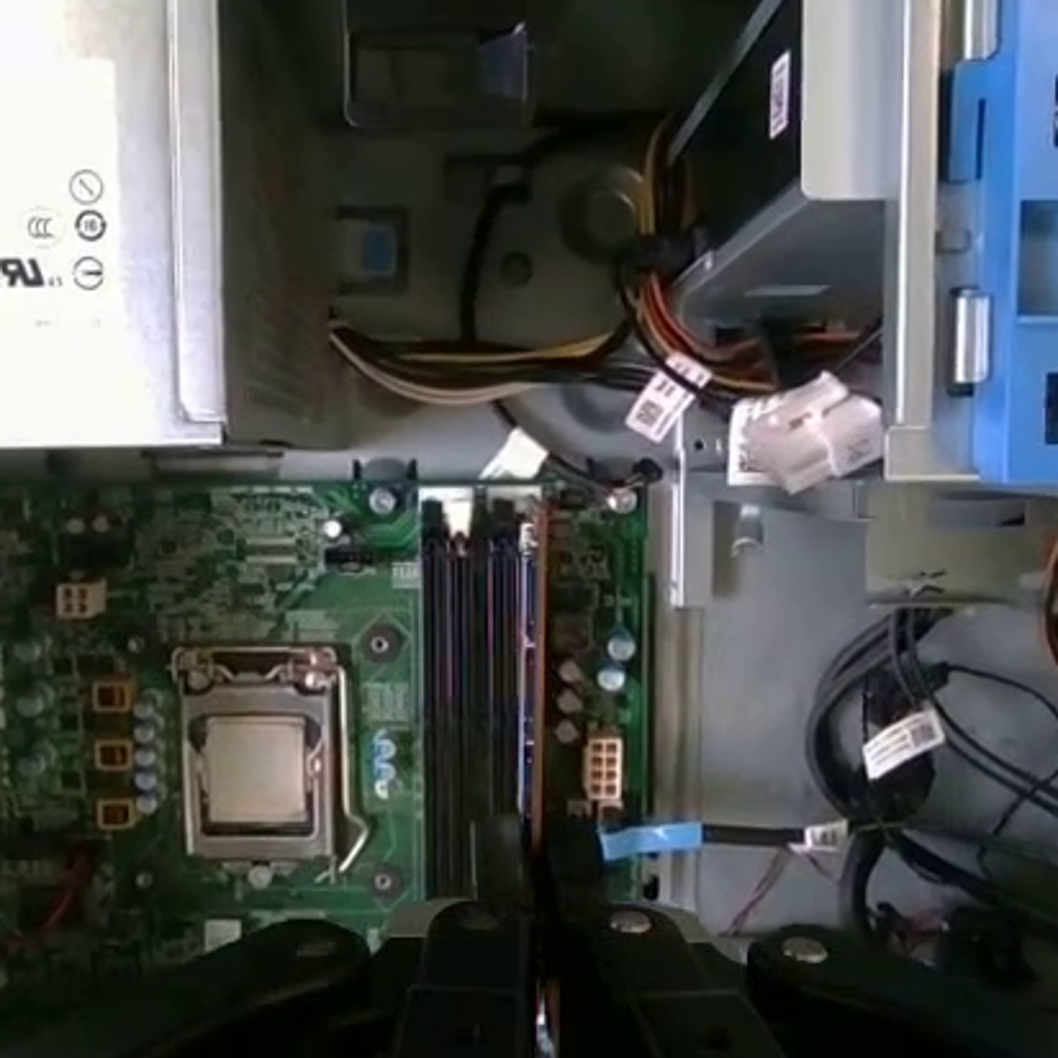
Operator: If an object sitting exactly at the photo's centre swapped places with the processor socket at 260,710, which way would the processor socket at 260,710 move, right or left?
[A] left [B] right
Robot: B
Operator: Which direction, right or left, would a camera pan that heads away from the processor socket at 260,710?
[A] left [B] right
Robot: B
